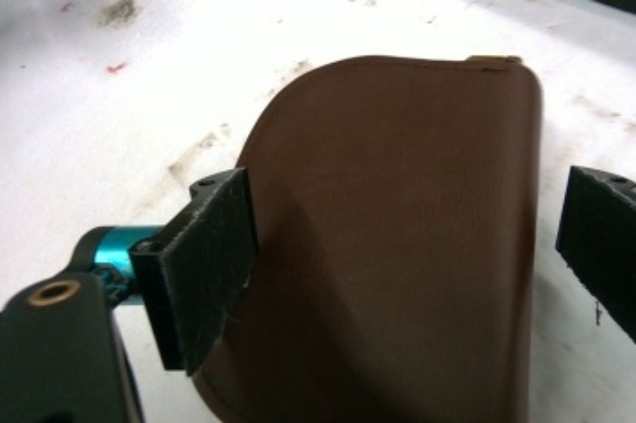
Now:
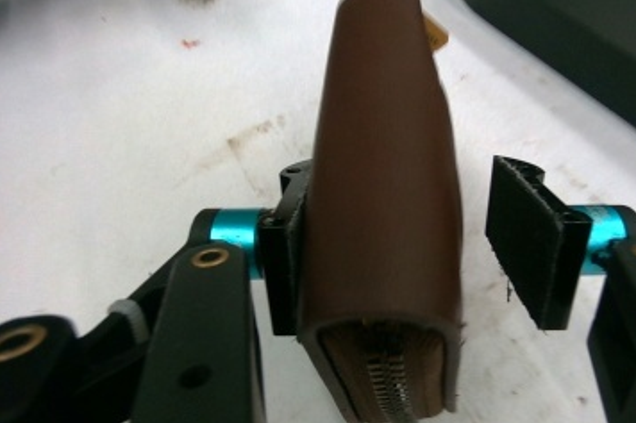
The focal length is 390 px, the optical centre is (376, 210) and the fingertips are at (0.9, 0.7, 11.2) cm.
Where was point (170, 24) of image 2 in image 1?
[93, 52]
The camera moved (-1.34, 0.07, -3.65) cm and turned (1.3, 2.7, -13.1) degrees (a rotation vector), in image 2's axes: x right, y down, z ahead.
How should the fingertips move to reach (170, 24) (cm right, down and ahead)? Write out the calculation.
Match in image 1: (93, 52)
Lens distortion: small
Corrected for the turn = (93, 52) rotated by (-1.3, -2.7, 13.1) degrees = (111, -6)
Parallax in x = 111 − 170 = -59 px
Pixels from centre = 111 − 376 = -265 px
Depth = (focal length × move right − pixels from centre × move ahead) / parallax = (390 × (-1.34) − (-265) × (-3.65)) / (-59) = (-522.6 − 967.25) / (-59) = -1489.85 / (-59) = 25.3 cm
Right of the camera ≈ -13.5 cm
Down from the camera ≈ -12.2 cm
Offset = (right, down, depth) − fingertips = (-13.5, -12.2, 25.3) − (0.9, 0.7, 11.2) = (-14.4, -12.9, 14.1) cm
Between the fingers? no
